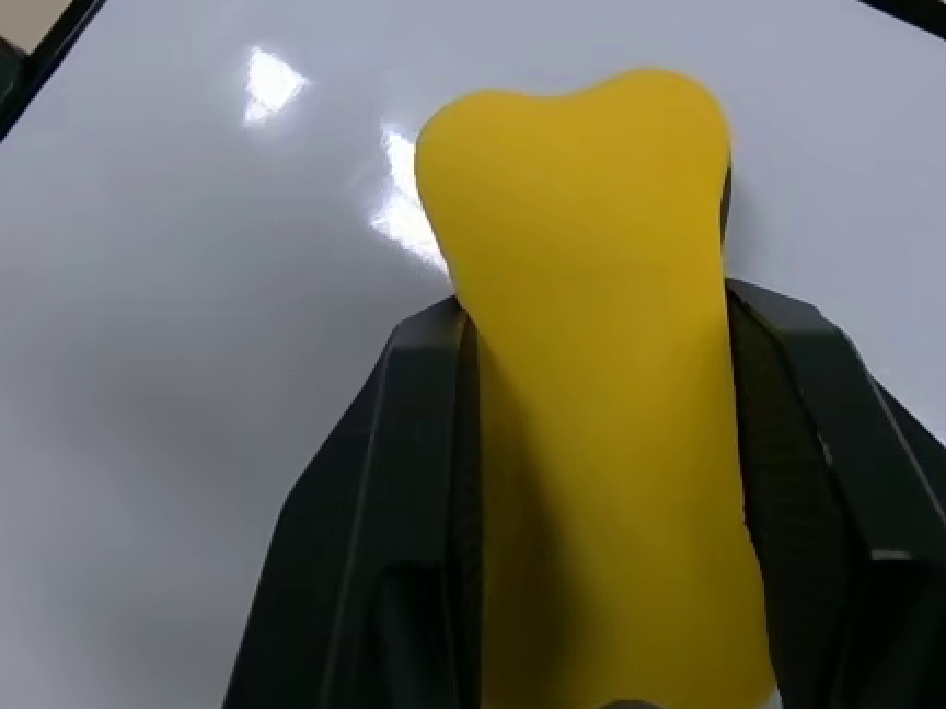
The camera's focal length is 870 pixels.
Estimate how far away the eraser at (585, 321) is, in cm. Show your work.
True size ~ 6.7 cm
Edges: (568, 96), (616, 700)
Size in pixels = sqrt((616 - 568)**2 + (700 - 96)**2) = 606 px
Depth = focal length * true size / size in pixels = 870 * 6.7 / 606 = 9.6 cm
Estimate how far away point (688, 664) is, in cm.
8.6
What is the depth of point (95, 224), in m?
0.126
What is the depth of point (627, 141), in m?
0.101
